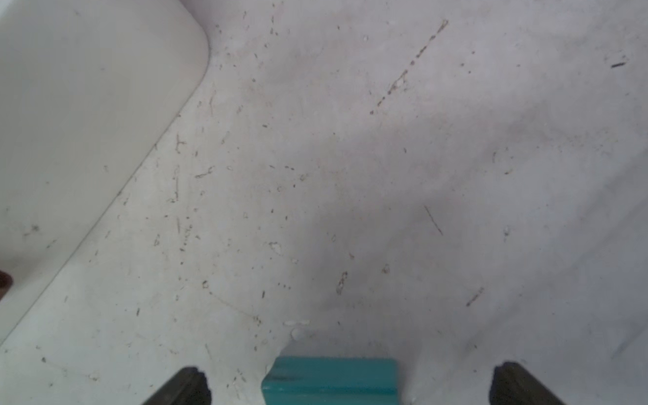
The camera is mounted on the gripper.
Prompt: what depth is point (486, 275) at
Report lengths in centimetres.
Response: 13.4 cm

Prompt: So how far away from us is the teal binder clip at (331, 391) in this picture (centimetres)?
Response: 12.5 cm

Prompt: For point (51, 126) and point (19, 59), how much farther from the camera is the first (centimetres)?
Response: 2.2 cm

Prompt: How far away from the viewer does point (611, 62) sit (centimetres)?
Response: 13.3 cm

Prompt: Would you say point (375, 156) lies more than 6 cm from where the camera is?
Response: yep

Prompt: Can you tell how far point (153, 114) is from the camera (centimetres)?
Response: 16.1 cm

